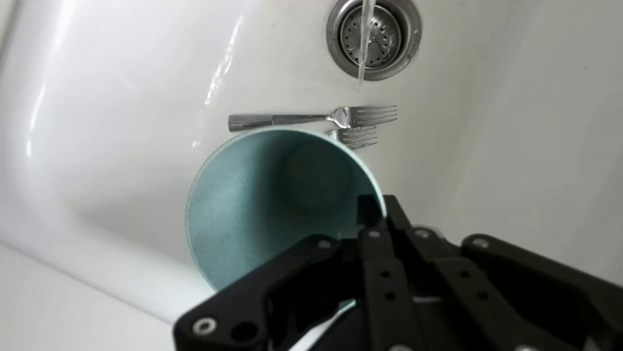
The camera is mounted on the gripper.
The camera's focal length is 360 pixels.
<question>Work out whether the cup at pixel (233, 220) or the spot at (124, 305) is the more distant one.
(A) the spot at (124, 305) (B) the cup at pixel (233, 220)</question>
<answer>A</answer>
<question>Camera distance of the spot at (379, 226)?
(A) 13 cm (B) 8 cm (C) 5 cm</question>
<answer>A</answer>
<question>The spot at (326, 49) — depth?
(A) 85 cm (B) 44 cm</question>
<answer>B</answer>
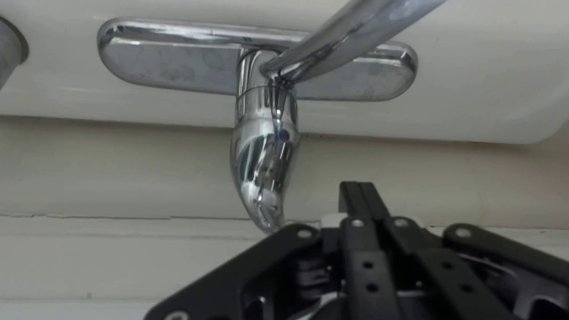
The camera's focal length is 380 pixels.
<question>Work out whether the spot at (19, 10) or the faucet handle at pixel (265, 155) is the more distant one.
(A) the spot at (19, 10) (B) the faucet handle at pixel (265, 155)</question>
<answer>A</answer>
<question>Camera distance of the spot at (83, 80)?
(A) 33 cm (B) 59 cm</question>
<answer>A</answer>
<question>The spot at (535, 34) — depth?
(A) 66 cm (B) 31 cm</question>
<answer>B</answer>
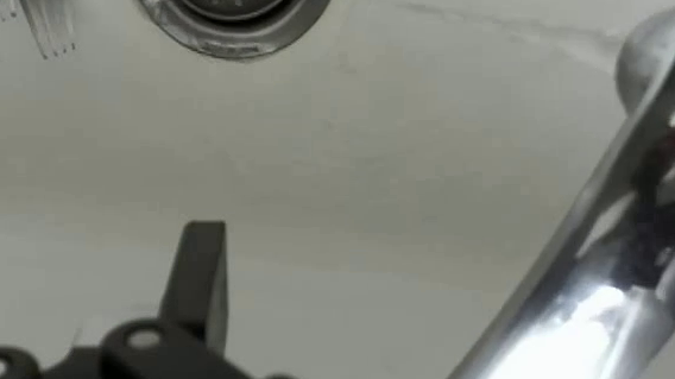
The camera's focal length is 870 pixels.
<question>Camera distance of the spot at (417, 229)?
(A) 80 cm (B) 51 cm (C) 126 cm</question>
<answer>B</answer>
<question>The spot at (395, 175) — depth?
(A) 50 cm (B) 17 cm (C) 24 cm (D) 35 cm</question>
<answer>A</answer>
